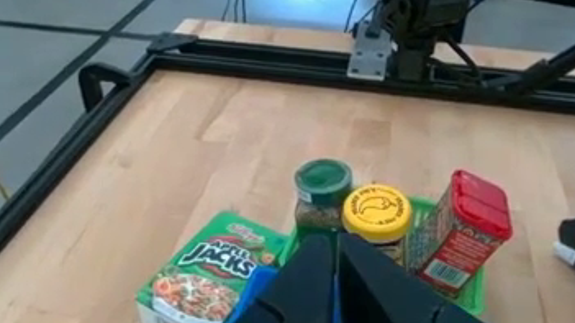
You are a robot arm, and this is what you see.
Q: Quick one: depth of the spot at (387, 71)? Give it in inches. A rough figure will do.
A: Estimated at 29 in.
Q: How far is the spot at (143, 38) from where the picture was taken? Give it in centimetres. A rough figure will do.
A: Around 282 cm.
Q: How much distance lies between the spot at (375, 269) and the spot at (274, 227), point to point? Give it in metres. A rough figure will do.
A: I'd say 0.44 m.
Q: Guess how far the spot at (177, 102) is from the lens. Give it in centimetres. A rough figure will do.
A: About 71 cm.
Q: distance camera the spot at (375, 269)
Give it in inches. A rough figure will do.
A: The spot at (375, 269) sits about 3 in away.
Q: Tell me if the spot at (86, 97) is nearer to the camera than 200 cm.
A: yes
